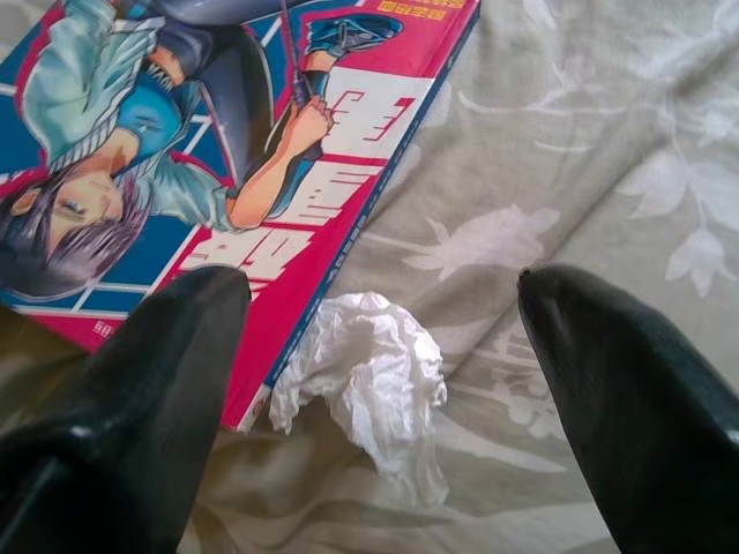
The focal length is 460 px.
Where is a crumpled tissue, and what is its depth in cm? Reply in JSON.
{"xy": [366, 387], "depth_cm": 16.8}
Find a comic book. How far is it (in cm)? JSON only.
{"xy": [221, 173], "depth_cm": 17.2}
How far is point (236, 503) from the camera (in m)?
0.169
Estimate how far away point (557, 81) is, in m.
0.209
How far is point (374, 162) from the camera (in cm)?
18.1
